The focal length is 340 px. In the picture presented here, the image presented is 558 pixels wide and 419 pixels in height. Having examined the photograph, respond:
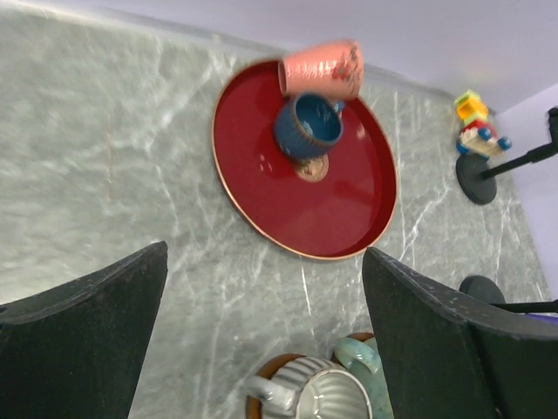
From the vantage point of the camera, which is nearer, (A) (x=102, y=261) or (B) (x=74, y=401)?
(B) (x=74, y=401)

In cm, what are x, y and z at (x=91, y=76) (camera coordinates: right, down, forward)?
(-21.2, -15.4, 38.4)

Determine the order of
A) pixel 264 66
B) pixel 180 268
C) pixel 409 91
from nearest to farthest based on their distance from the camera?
pixel 180 268 → pixel 264 66 → pixel 409 91

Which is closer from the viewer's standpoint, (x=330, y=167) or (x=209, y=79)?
(x=209, y=79)

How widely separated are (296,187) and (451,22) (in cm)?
38.3

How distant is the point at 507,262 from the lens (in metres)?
0.665

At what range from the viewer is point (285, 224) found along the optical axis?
1.456 feet

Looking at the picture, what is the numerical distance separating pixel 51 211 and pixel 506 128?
93.6cm

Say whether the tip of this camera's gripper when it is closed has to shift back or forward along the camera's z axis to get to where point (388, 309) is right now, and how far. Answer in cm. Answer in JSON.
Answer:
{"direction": "back", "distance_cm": 3.7}

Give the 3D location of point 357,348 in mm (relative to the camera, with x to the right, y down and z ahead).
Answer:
(84, 144, 358)

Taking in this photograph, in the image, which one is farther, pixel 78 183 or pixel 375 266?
pixel 78 183

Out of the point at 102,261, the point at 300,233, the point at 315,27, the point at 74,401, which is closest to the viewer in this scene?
the point at 74,401

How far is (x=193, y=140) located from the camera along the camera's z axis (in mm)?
422

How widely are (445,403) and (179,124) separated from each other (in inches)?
16.01

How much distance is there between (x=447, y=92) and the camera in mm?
740

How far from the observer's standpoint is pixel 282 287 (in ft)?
1.384

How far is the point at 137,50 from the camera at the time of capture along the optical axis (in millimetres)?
420

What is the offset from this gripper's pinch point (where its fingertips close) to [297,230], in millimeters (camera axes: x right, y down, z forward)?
(32, 6, 301)

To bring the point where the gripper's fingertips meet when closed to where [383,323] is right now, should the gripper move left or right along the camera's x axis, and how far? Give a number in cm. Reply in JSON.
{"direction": "right", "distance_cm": 4.2}

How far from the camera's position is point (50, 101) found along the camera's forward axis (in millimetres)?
356

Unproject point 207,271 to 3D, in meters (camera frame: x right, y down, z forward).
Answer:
(-0.079, 0.068, 0.384)

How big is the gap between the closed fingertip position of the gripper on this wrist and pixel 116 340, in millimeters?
67

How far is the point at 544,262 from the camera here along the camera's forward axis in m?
0.746

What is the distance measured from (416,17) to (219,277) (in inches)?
19.48

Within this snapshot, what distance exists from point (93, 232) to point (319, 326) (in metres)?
0.283

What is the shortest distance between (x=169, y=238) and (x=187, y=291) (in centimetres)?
6.0

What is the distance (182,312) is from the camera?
35.9cm
